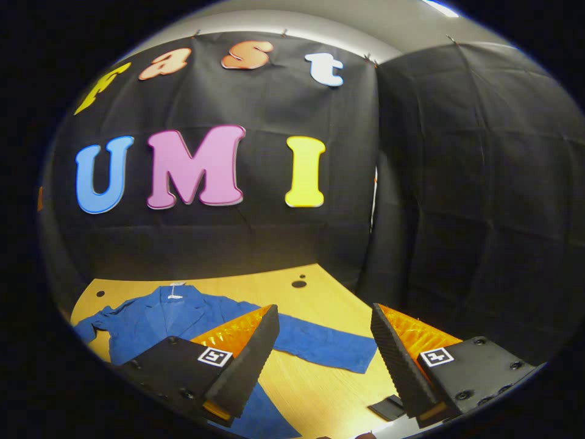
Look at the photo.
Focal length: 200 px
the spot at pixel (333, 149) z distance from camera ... 30 inches.
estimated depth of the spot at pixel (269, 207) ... 29 inches.
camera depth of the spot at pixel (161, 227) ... 24 inches.
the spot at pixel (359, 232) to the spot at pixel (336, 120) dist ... 24 inches.
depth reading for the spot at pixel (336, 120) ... 29 inches.
